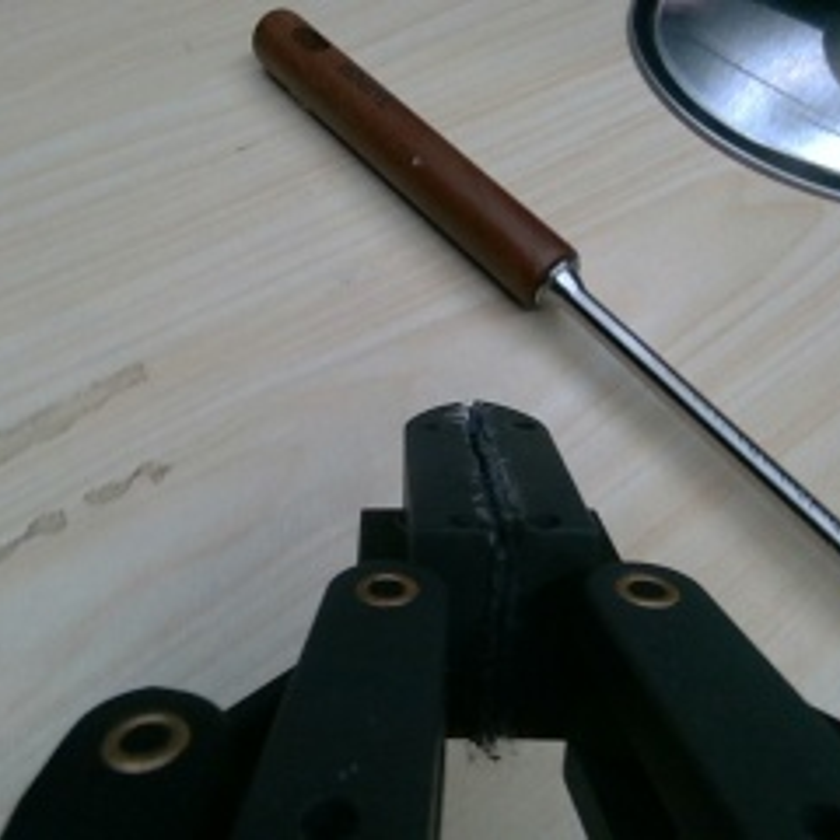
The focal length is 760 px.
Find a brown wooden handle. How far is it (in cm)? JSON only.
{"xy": [498, 232], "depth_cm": 18.4}
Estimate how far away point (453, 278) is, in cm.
19.5
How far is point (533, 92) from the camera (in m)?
0.23
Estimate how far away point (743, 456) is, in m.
0.16
